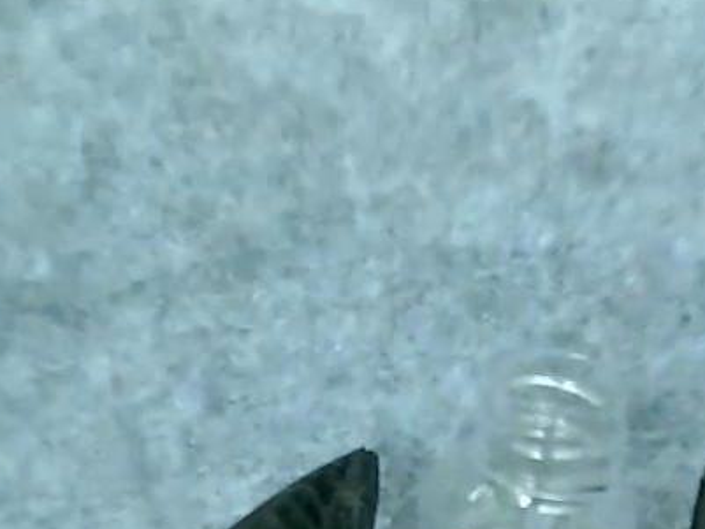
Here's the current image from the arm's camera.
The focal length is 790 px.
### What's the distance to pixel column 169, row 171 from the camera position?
~0.115m

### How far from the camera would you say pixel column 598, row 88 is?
~0.104m

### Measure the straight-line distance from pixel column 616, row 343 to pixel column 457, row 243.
~0.029m

